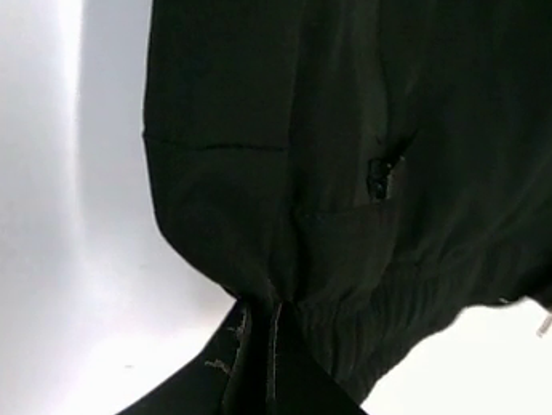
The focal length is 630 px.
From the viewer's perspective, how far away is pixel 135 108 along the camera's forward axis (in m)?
0.196

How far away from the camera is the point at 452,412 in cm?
32.2

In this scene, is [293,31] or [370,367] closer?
[293,31]

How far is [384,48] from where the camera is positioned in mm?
167

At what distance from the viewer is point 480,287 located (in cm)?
23.7

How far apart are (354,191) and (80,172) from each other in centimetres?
8.9

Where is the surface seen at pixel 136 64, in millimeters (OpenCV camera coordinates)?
(-41, -42, 190)

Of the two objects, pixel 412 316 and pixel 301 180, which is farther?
pixel 412 316

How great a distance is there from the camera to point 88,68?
0.611ft

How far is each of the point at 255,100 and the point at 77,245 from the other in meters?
0.100

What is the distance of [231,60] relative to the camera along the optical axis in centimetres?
14.1

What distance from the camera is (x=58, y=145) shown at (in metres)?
0.195

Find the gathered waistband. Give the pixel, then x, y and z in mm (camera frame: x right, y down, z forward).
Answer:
[405, 294], at (44, 29, 211)

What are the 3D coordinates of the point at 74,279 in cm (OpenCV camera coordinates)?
(-7.0, 2.5, 21.9)

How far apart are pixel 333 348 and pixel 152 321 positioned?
0.239 feet

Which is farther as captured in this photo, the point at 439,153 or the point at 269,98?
the point at 439,153

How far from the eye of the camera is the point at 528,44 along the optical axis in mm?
181
